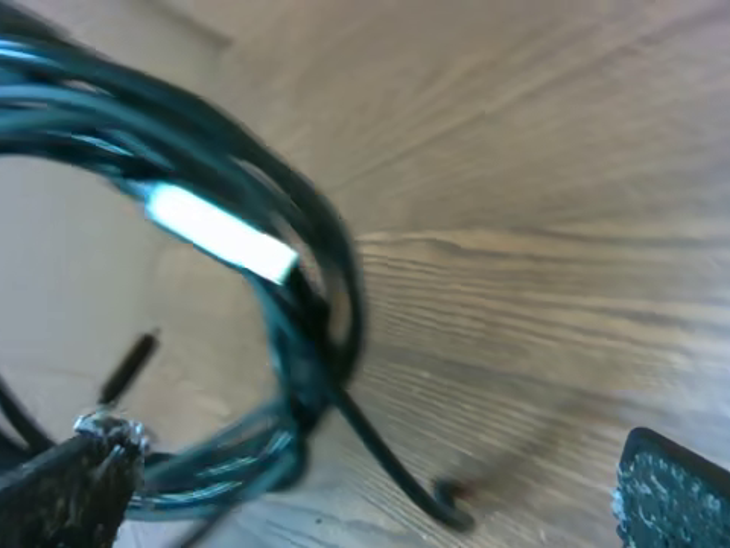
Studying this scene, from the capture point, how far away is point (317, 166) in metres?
0.455

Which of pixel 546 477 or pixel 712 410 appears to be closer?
pixel 712 410

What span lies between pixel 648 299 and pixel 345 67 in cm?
36.7

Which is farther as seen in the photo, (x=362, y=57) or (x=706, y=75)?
(x=362, y=57)

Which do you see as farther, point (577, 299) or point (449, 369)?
point (449, 369)

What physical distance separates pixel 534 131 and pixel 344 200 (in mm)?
178

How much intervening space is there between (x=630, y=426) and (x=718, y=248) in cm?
7.3

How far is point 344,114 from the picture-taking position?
1.444ft

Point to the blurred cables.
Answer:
[230, 229]

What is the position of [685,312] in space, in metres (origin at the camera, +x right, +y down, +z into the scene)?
(0.117, 0.014, 0.176)

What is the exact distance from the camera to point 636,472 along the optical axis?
0.089 meters

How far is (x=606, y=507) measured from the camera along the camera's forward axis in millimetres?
181

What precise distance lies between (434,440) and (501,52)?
22.9 centimetres

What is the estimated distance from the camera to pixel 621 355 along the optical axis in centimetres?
19.1

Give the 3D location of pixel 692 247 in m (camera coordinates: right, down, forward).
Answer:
(0.123, -0.010, 0.179)

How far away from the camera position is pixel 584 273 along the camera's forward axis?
212 mm

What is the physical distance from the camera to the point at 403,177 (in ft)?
1.116

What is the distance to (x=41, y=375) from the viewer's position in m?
0.770
